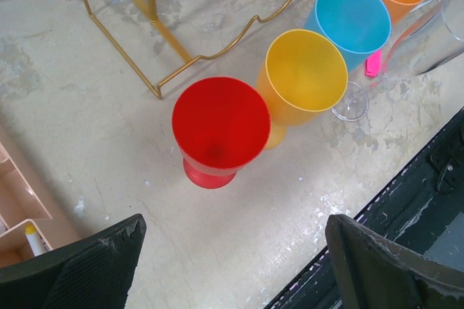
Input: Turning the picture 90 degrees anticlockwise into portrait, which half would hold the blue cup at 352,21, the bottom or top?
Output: Top
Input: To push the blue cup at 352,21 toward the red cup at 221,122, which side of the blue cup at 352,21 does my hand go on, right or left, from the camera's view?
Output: Right
